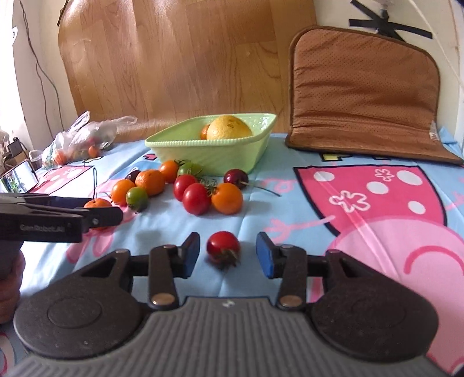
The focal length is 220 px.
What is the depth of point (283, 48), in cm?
36.5
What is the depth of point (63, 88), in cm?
55.3
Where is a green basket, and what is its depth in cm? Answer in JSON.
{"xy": [242, 151], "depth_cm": 24.3}
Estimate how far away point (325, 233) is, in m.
0.164
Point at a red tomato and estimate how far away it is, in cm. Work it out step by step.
Position in the image: (195, 199)
Edges: (189, 185), (202, 214)
Size in pixels = sqrt((202 - 189)^2 + (214 - 185)^2) = 32 px
Actual size ≈ 3.0 cm
Distance from the camera = focal length * actual size / size in pixels = 220 * 3.0 / 32 = 20.6 cm
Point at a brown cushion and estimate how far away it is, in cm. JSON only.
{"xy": [364, 92], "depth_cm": 34.6}
